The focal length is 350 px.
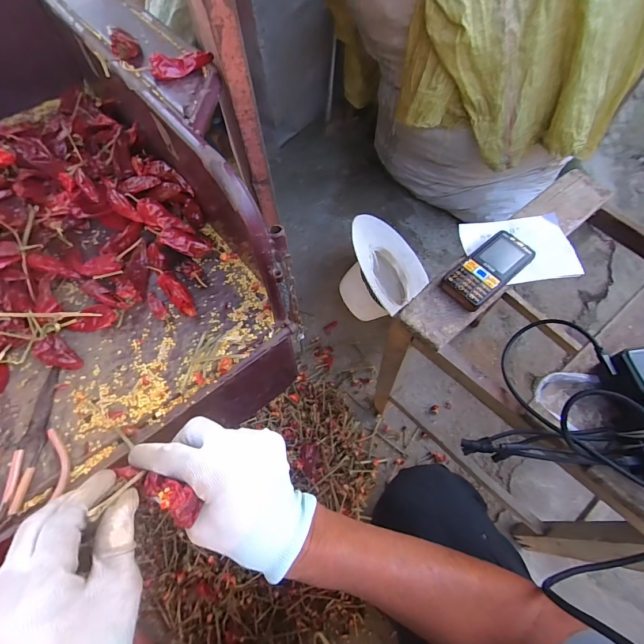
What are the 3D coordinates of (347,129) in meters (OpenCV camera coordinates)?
(0.094, -0.702, 1.285)

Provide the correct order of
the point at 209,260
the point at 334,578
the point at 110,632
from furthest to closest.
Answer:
1. the point at 209,260
2. the point at 334,578
3. the point at 110,632

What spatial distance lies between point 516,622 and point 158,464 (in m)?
0.290

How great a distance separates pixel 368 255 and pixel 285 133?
71.6 cm

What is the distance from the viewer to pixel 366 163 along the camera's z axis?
1.246 metres

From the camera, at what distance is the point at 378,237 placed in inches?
34.69

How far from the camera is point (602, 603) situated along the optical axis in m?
0.629

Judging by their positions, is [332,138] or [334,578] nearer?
[334,578]

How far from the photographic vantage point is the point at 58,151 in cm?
57.1

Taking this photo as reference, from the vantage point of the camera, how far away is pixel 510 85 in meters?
0.674

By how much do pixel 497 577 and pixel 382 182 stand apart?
111.4 cm

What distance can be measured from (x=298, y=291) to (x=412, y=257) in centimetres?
32.8

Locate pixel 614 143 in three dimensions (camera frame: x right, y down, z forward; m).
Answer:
(0.947, -0.579, 1.138)

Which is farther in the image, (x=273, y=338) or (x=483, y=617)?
(x=273, y=338)

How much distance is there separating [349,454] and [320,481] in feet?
0.306

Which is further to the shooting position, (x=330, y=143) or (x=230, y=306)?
(x=330, y=143)

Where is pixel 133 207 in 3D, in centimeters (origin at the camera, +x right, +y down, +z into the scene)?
(-28.9, -17.6, 53.9)

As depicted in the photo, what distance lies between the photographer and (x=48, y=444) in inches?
16.79

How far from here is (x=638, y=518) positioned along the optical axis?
13.62 inches

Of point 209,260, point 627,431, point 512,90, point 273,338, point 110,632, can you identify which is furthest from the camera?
point 512,90

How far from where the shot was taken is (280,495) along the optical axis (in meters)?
0.277

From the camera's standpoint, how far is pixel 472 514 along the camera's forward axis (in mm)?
350

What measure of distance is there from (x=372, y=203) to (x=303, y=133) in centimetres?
45.2
